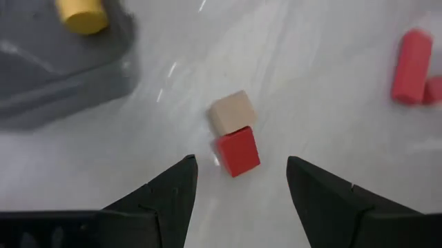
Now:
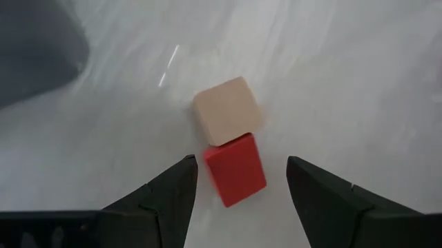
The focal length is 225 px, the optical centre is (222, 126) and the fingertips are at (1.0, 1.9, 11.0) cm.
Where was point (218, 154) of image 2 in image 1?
[226, 141]
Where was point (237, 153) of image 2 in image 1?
[240, 140]
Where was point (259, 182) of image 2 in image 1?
[255, 161]
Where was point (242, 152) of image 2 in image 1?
[243, 139]
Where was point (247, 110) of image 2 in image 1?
[247, 112]
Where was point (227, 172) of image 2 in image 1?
[233, 152]
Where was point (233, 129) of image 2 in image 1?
[236, 123]
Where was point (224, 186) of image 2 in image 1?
[231, 162]
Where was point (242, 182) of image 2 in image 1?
[243, 159]
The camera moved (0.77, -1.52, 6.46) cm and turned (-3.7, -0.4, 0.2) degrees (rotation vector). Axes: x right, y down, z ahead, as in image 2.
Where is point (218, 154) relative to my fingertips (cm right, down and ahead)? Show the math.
Same point in image 1: (226, 141)
Lens distortion: small
Corrected for the turn = (226, 141) rotated by (3.7, 0.4, -0.2) degrees = (228, 126)
Parallax in y = 126 - 154 = -28 px
Pixels from centre = 126 - 126 = 0 px
Depth = (focal length * move down - pixels from centre * move ahead) / parallax = (225 * (-1.52) - 0 * 6.46) / (-28) = (-342 - 0) / (-28) = -342 / (-28) = 12.2 cm
Right of the camera = (x - centre x) * depth / focal length = (218 - 222) * 12.2 / 225 = -0.2 cm
Down from the camera = (y - centre y) * depth / focal length = (154 - 126) * 12.2 / 225 = 1.5 cm
Offset = (right, down, depth) - fingertips = (-0.2, 1.5, 12.2) - (1.0, 1.9, 11.0) = (-1.2, -0.4, 1.2) cm
Between the fingers? maybe
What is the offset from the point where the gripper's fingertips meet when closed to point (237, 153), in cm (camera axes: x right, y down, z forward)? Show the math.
Same point in image 1: (240, 140)
Lens distortion: small
Corrected for the turn = (240, 140) rotated by (3.7, 0.4, -0.2) degrees = (242, 125)
Parallax in y = 125 - 153 = -28 px
Pixels from centre = 125 - 126 = -1 px
Depth = (focal length * move down - pixels from centre * move ahead) / parallax = (225 * (-1.52) - (-1) * 6.46) / (-28) = (-342 - (-6.46)) / (-28) = -335.54 / (-28) = 12.0 cm
Right of the camera = (x - centre x) * depth / focal length = (237 - 222) * 12.0 / 225 = 0.8 cm
Down from the camera = (y - centre y) * depth / focal length = (153 - 126) * 12.0 / 225 = 1.4 cm
Offset = (right, down, depth) - fingertips = (0.8, 1.4, 12.0) - (1.0, 1.9, 11.0) = (-0.2, -0.5, 1.0) cm
Between the fingers? maybe
